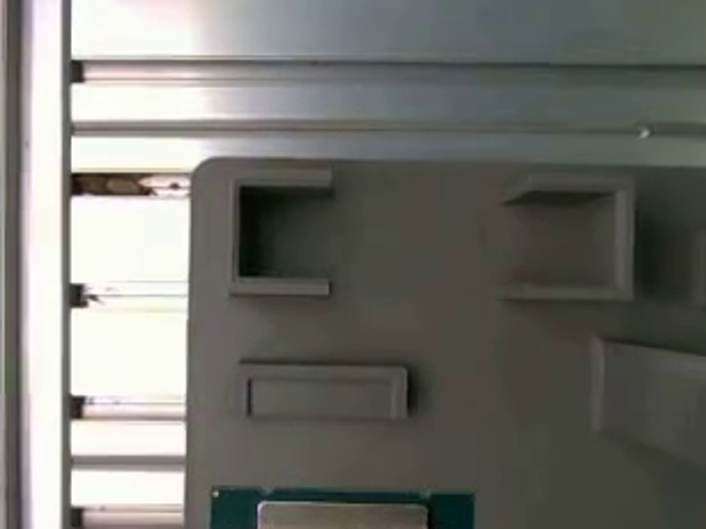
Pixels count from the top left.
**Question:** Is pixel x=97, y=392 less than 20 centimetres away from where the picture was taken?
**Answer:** no

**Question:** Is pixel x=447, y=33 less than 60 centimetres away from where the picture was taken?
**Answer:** yes

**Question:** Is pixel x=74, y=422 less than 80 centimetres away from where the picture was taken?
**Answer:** yes

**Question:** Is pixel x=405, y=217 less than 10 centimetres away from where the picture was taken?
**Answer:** no

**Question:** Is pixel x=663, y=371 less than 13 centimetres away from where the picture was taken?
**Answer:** no

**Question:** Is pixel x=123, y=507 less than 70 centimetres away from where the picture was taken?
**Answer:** yes

